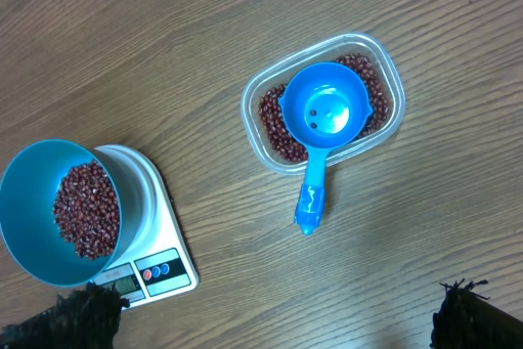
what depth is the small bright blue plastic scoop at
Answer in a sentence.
The range from the camera to the small bright blue plastic scoop is 37.1 cm.

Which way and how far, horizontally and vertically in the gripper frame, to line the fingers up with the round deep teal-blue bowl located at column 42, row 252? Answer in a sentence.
The sideways and vertical offset from the gripper's axis to the round deep teal-blue bowl located at column 42, row 252 is 29.8 cm to the left and 17.7 cm down.

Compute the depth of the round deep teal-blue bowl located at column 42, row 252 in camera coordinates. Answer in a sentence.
The scene depth at the round deep teal-blue bowl is 40.8 cm.

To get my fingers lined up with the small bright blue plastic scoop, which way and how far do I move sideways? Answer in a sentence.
Measured left/right from the fingertips, the small bright blue plastic scoop sits 4.5 cm to the right.

